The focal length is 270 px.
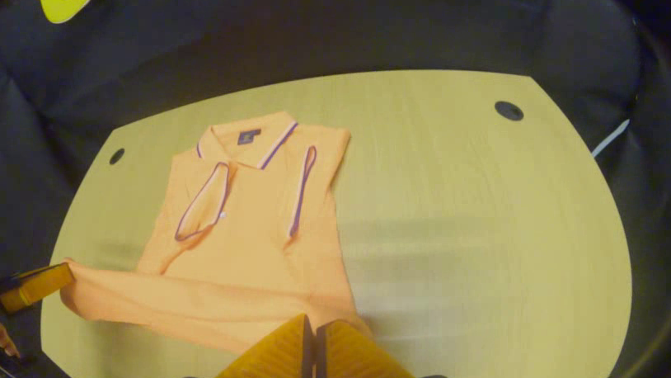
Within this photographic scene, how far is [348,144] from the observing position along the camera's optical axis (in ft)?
1.305

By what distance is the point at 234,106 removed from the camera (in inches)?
20.54

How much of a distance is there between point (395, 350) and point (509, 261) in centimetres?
16.9

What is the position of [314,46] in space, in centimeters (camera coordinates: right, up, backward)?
(-3.4, 31.9, -45.4)

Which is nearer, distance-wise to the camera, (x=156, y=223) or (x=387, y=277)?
(x=387, y=277)

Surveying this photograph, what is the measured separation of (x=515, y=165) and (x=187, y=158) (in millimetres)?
541

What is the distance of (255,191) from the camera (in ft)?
1.189

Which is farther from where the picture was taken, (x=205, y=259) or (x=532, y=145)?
(x=532, y=145)

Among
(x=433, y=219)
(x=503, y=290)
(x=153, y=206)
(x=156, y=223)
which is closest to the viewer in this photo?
(x=503, y=290)

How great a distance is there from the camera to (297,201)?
13.15 inches

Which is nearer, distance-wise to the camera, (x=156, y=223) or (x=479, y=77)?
(x=156, y=223)

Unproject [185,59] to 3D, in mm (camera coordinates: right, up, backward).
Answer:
(-313, 328, -444)

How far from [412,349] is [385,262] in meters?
0.112

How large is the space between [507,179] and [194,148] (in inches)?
20.46

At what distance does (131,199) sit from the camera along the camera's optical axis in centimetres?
40.1

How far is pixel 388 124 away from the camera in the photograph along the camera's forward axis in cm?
41.5

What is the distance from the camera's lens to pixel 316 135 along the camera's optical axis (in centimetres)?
41.3

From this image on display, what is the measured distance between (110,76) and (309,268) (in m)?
0.709

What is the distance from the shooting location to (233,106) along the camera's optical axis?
52.2 centimetres

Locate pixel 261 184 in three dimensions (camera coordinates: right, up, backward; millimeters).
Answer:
(-105, 8, -369)

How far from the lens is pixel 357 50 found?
46.4cm

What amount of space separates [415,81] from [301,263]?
0.441 metres

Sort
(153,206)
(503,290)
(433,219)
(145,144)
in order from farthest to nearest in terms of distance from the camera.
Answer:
(145,144) → (153,206) → (433,219) → (503,290)
